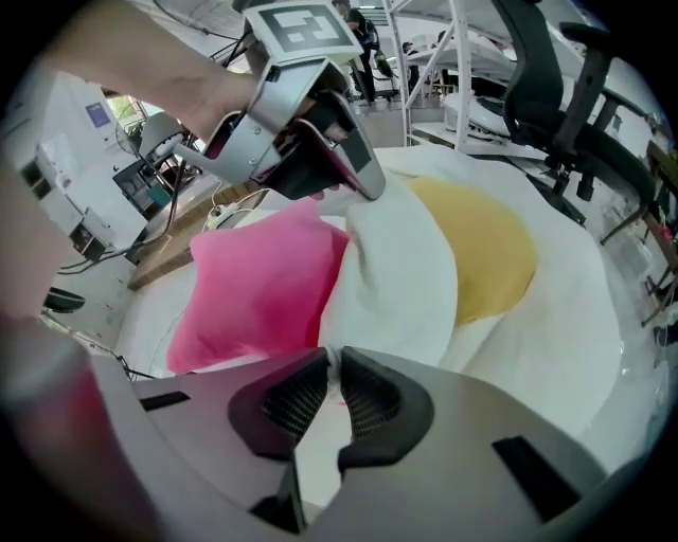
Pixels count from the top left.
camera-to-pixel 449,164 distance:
34.2 centimetres
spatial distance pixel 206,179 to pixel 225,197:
44.1 centimetres
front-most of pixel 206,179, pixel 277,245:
pixel 277,245
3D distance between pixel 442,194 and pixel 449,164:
13.7 centimetres
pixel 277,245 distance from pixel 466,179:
45.3 centimetres
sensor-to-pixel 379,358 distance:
8.7 centimetres
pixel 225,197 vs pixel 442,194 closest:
pixel 442,194
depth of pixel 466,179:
30.5 centimetres
